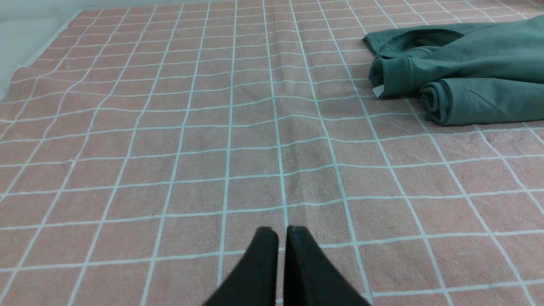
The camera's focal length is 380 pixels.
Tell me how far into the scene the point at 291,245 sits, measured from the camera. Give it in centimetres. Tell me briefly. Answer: From the lens, the point at 291,245 is about 10.1 cm away.
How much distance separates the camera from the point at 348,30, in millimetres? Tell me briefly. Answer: Along the camera's viewing axis, the point at 348,30 is 570 mm out.
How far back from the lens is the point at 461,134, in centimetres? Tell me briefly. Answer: The point at 461,134 is at a depth of 36.5 cm.
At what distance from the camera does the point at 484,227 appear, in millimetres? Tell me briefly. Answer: The camera is separated from the point at 484,227 by 280 mm.
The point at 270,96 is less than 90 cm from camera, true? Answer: Yes.
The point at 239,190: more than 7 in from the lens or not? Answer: Yes.
